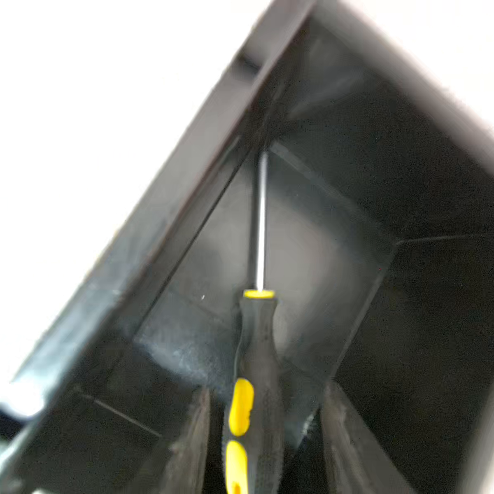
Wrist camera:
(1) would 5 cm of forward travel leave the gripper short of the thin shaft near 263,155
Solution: yes
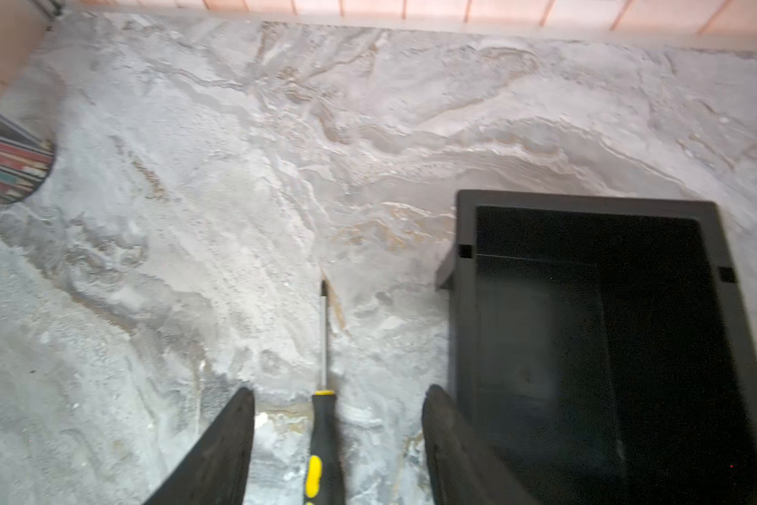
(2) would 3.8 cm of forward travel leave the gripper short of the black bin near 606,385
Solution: yes
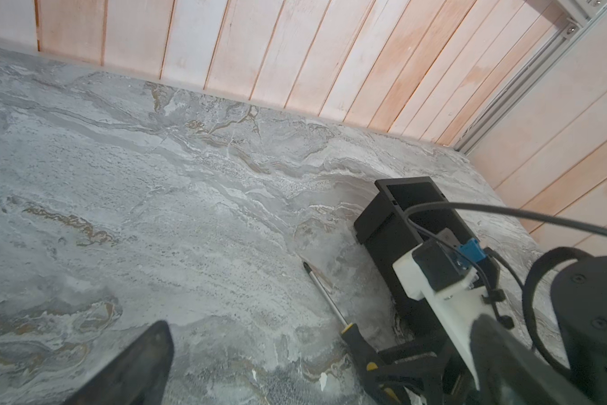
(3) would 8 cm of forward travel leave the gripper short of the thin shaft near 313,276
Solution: yes
